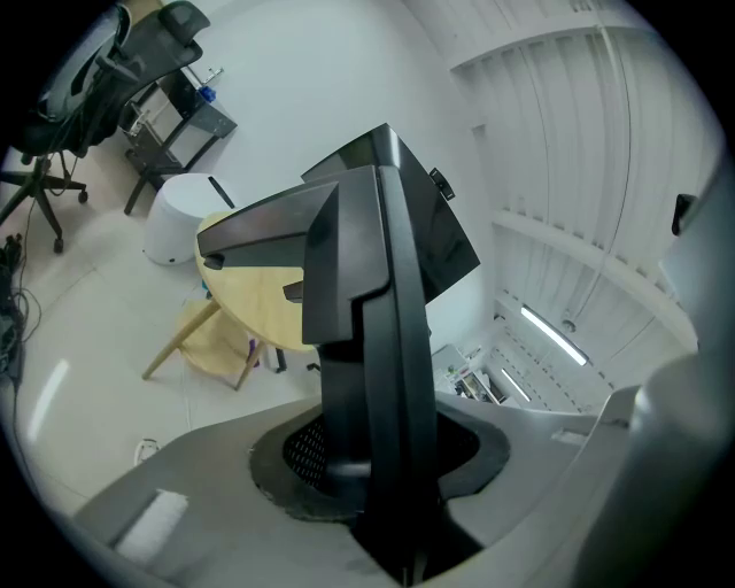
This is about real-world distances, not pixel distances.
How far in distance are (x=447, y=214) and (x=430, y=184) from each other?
221mm

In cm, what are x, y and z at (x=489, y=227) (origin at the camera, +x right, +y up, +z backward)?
(153.4, 85.9, -188.1)

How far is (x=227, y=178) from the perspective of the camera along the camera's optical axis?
2.872 ft

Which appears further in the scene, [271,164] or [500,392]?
[500,392]

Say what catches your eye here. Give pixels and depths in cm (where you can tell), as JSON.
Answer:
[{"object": "telephone", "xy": [369, 346]}, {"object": "wall screen", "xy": [449, 236], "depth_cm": 104.3}, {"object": "round table", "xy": [247, 300], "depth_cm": 35.1}]

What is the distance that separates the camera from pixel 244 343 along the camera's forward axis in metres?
0.701

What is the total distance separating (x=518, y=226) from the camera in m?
1.506

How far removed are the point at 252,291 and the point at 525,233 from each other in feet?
7.679

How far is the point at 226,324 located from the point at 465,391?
207.94 inches

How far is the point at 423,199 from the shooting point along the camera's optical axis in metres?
0.981

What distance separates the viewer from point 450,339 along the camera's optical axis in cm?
312.7

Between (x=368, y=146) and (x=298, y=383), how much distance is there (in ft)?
5.632

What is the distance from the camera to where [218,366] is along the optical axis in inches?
20.41

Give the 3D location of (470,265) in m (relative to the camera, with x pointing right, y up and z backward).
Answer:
(0.694, 0.201, -1.093)

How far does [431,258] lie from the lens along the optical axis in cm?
107.5

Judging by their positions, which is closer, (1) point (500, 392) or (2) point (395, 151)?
(2) point (395, 151)

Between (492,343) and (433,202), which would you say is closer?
(433,202)

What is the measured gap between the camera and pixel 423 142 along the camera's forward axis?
1.139 meters
